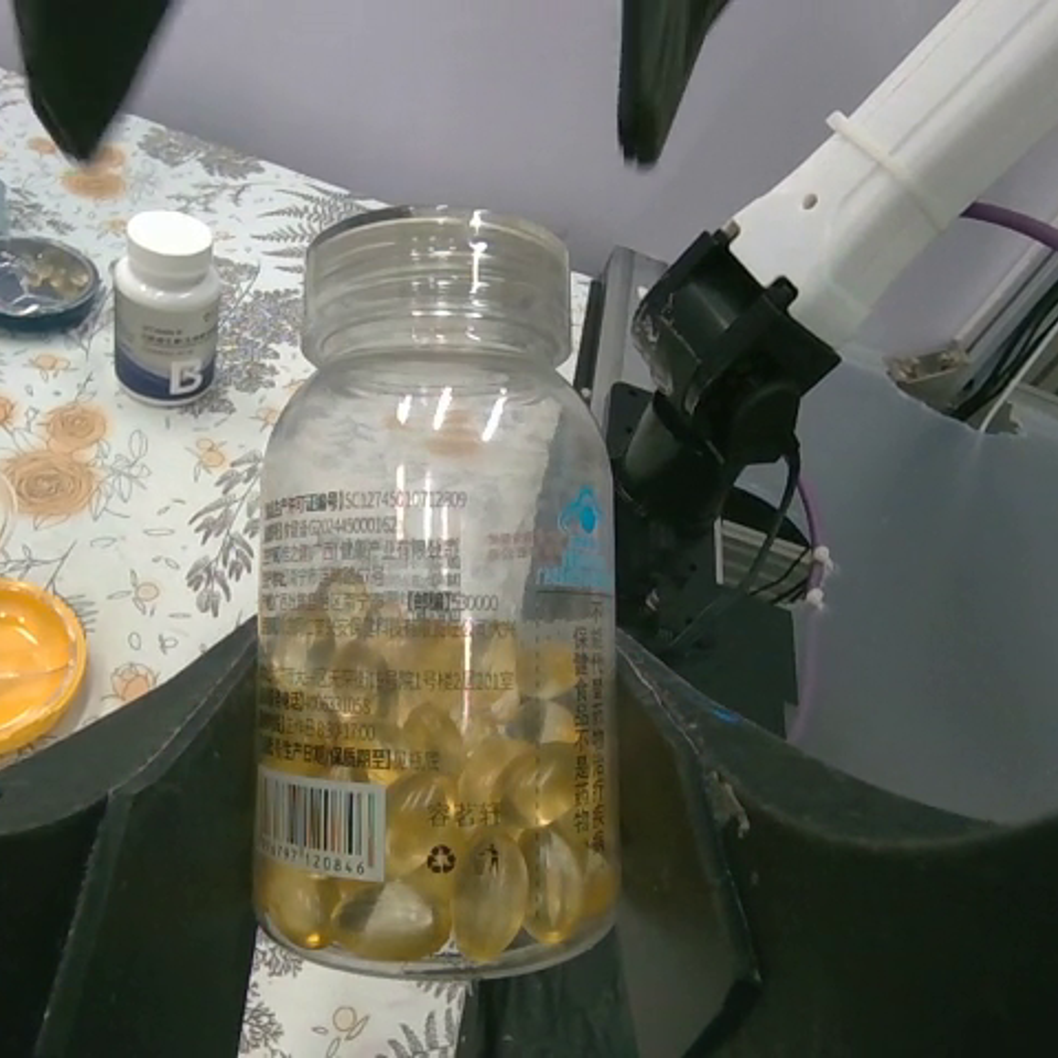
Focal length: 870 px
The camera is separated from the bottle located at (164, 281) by 399 mm.
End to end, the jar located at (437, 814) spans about 91 mm.
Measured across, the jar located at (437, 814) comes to 45 mm.
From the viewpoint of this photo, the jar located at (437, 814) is 97 mm away.
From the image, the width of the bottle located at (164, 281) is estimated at 48 mm.
